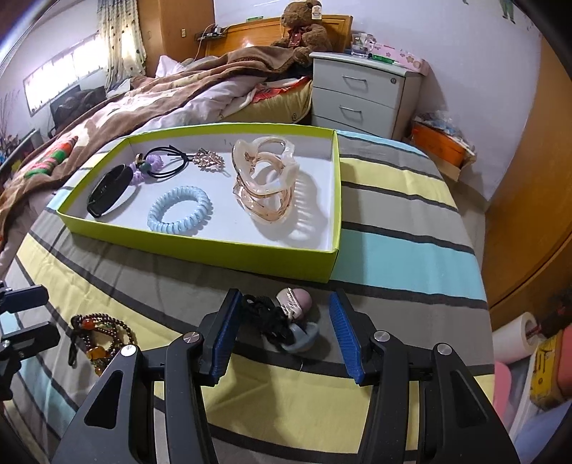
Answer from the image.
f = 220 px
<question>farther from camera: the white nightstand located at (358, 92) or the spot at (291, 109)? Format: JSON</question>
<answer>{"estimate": "spot at (291, 109)"}</answer>
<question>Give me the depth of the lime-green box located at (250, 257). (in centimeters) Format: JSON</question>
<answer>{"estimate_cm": 12}</answer>
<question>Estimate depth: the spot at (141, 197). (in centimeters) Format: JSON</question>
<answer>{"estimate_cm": 18}</answer>
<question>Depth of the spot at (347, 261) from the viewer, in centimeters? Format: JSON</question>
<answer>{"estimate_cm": 14}</answer>
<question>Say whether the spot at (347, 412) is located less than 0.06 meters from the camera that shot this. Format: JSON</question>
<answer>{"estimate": false}</answer>
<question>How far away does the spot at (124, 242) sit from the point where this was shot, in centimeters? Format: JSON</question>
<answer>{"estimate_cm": 14}</answer>
